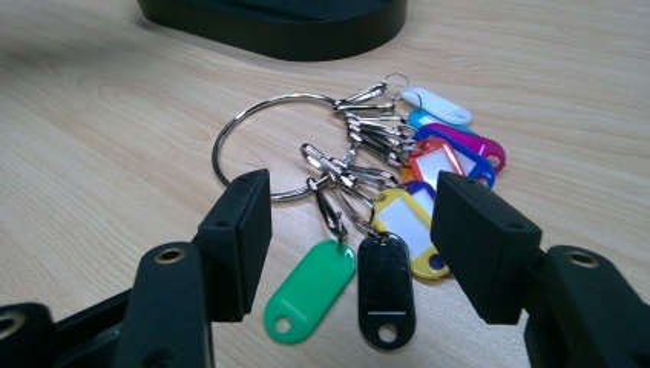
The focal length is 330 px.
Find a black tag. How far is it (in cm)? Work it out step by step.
Position in the image: (387, 307)
Endpoints: (384, 233), (388, 348)
Span in pixels = sqrt((388 - 384)^2 + (348 - 233)^2) = 115 px
Actual span ≈ 4.5 cm
Depth = focal length * actual span / span in pixels = 330 * 4.5 / 115 = 12.9 cm
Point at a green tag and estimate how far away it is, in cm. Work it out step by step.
Position in the image: (307, 293)
Endpoints: (274, 339), (339, 248)
Span in pixels = sqrt((339 - 274)^2 + (339 - 248)^2) = 112 px
Actual span ≈ 4.4 cm
Depth = focal length * actual span / span in pixels = 330 * 4.4 / 112 = 13.0 cm
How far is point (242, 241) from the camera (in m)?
0.075
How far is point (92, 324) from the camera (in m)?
0.065
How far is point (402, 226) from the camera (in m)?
0.147
